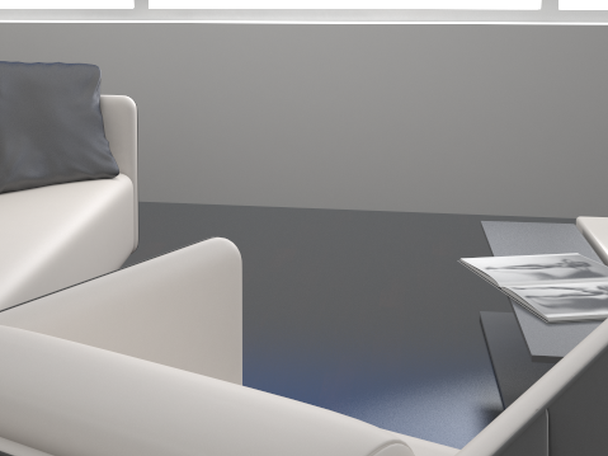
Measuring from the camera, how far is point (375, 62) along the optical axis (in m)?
5.16

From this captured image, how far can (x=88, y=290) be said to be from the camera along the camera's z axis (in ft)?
5.66

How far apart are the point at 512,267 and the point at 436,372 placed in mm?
391

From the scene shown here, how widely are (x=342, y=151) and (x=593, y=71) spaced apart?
46.1 inches

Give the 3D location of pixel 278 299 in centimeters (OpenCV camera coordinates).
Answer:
(-9, 24, 395)

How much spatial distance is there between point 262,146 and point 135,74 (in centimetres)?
70

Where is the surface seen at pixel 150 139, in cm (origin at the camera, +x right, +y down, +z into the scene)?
(-74, -42, 536)

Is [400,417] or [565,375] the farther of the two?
[400,417]

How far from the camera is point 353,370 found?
10.9 feet

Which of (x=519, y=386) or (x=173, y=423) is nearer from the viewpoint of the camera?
(x=173, y=423)

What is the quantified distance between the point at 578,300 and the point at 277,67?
2.62 m

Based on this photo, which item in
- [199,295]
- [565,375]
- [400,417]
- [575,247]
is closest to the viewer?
[565,375]

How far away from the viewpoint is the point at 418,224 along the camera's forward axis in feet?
16.6

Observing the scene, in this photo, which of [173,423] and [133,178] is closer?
[173,423]

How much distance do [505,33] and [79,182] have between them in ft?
7.12

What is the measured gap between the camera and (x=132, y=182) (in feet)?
13.7

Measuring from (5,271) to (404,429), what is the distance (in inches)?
42.0

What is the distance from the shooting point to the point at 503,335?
359cm

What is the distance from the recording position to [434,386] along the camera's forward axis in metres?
3.21

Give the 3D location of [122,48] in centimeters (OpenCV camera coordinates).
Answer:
(-87, -85, 527)

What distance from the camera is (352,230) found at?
4.94 meters

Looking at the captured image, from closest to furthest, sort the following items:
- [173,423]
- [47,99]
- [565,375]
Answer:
[173,423] → [565,375] → [47,99]

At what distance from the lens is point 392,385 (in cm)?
321
